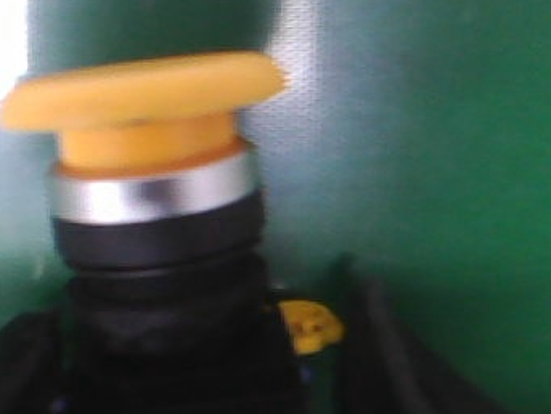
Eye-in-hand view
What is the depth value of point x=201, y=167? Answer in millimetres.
It's roughly 103 millimetres from the lens.
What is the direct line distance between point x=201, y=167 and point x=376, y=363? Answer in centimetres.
3.4 centimetres
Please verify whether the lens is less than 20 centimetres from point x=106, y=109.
Yes.
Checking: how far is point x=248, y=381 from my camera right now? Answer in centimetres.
It's roughly 10.5 centimetres from the lens.
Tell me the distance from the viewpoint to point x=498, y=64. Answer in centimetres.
Looks like 12.9 centimetres.
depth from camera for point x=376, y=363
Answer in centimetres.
The camera is 10.6 centimetres from point x=376, y=363.
